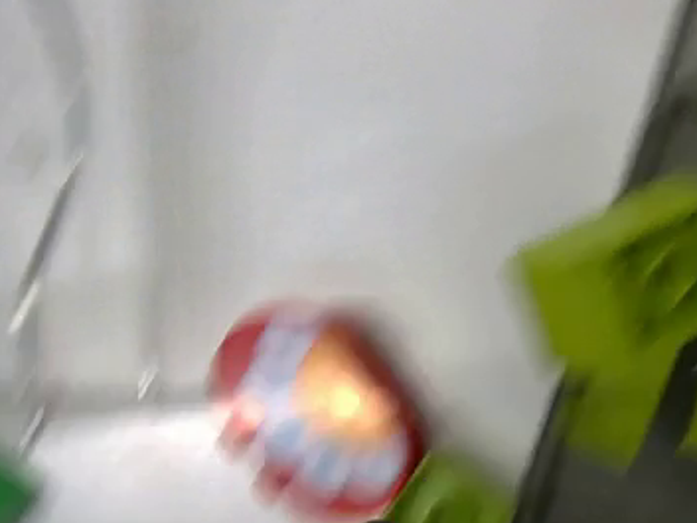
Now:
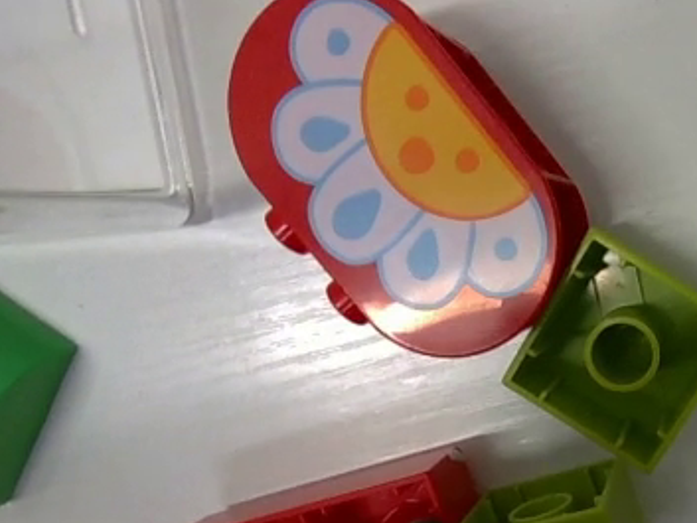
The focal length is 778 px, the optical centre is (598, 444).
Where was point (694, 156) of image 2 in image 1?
[495, 407]
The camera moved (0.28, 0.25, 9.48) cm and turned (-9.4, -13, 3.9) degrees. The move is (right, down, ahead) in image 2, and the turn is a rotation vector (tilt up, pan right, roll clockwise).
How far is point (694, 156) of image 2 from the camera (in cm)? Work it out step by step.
In image 1: (495, 407)
Lens distortion: small
With the camera's turn undone = (495, 407) rotated by (9.4, 13, -3.9) degrees = (666, 278)
Parallax in y = 278 - 156 = 122 px
Pixels from centre = 278 - 444 = -166 px
Depth = (focal length · move down - pixels from centre · move ahead) / parallax = (778 · 0.25 - (-166) · 9.48) / 122 = (194.5 - (-1573.68)) / 122 = 1768.18 / 122 = 14.5 cm
